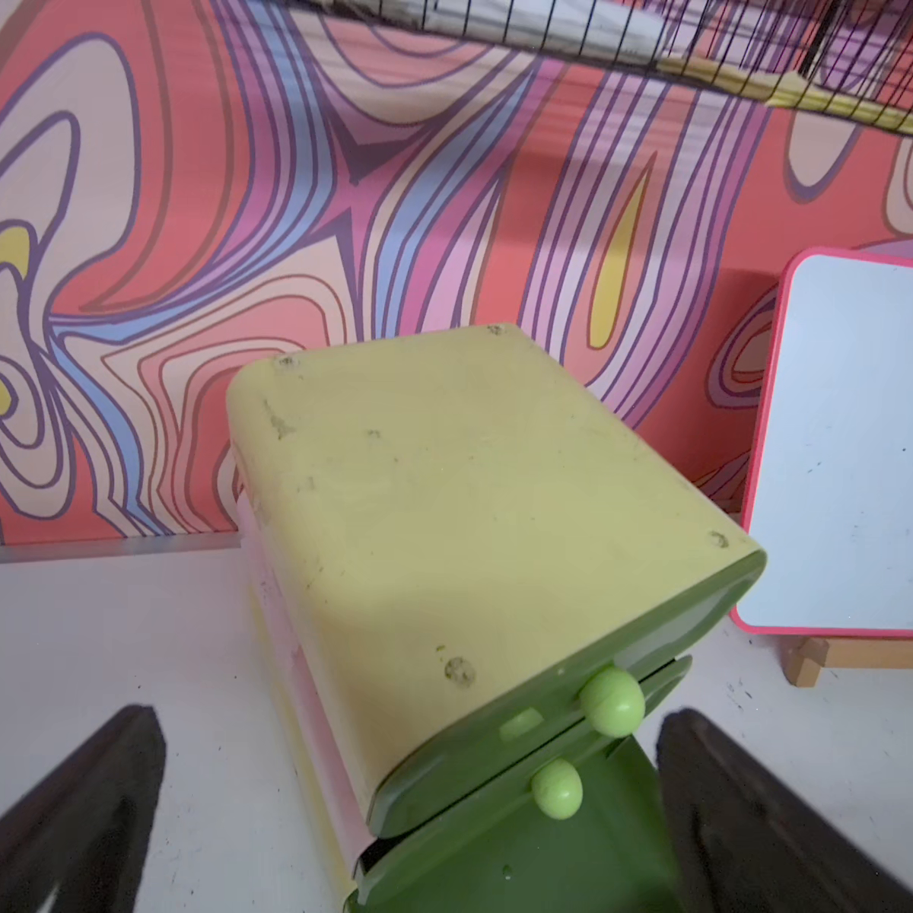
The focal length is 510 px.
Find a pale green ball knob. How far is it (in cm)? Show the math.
Pixel: (614, 705)
Endpoints: (592, 725), (636, 681)
Size in pixels = √((636 - 592)² + (725 - 681)²) = 62 px
Physical size ≈ 2.3 cm
Distance from the camera = focal length · physical size / size in pixels = 510 · 2.3 / 62 = 18.9 cm
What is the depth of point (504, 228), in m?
0.39
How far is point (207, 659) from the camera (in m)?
0.38
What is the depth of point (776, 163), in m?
0.40
